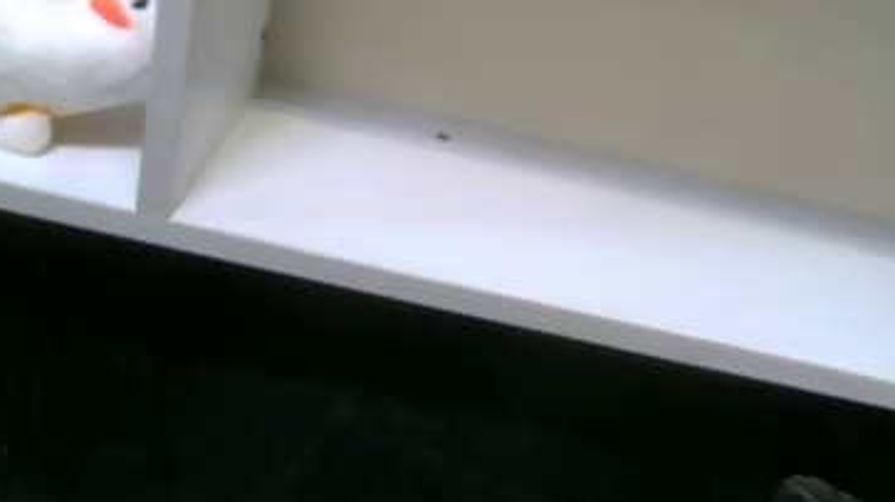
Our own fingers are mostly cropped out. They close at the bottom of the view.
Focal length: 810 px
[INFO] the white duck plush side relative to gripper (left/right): left
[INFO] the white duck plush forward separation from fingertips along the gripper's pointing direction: 23 centimetres
